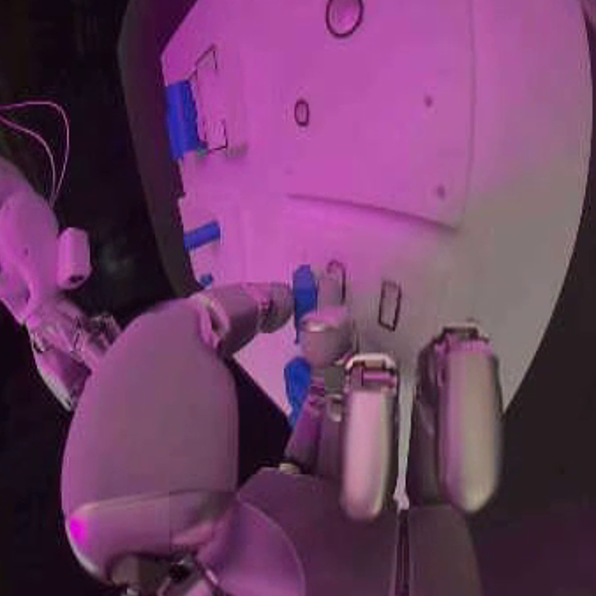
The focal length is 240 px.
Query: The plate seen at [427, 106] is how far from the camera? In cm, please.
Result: 8.2
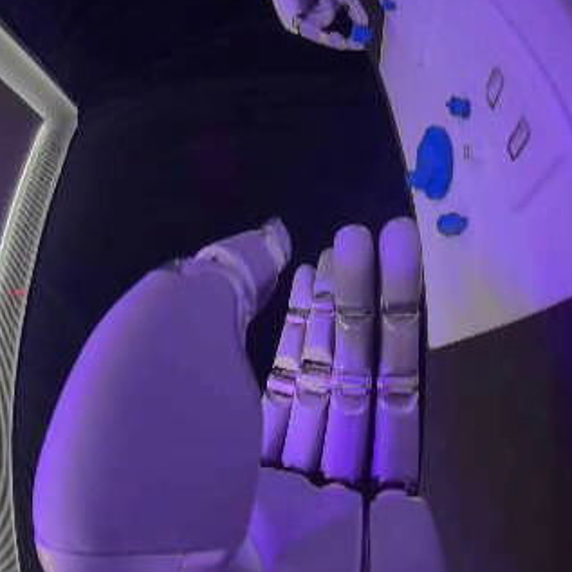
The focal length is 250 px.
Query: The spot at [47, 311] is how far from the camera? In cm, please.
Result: 70.4
